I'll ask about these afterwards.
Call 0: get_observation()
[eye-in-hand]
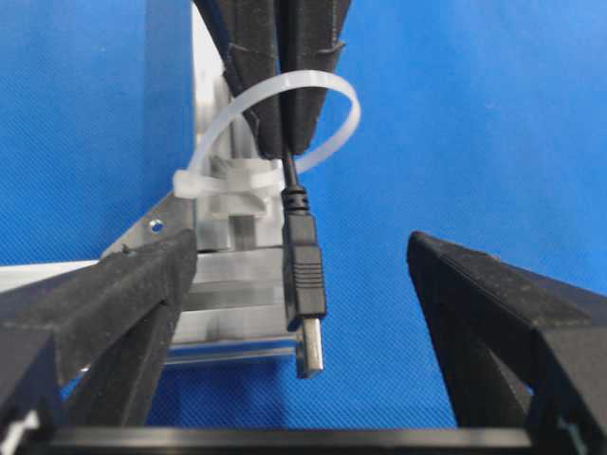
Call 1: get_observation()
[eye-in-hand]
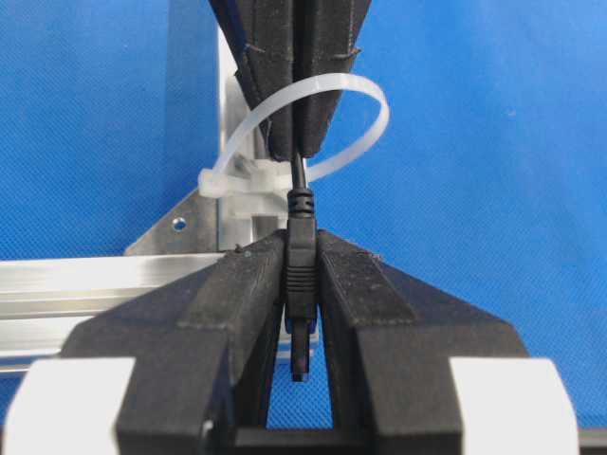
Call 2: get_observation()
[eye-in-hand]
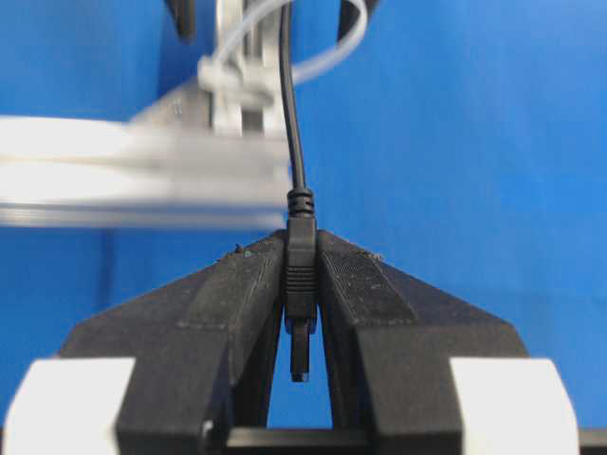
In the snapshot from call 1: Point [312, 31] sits 0.144 metres from the camera.
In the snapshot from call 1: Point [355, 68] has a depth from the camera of 0.252 metres.
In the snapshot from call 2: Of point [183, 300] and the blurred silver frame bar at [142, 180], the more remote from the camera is the blurred silver frame bar at [142, 180].
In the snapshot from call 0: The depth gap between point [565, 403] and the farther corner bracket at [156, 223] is 0.116 metres.
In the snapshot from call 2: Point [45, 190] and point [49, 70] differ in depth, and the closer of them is point [45, 190].
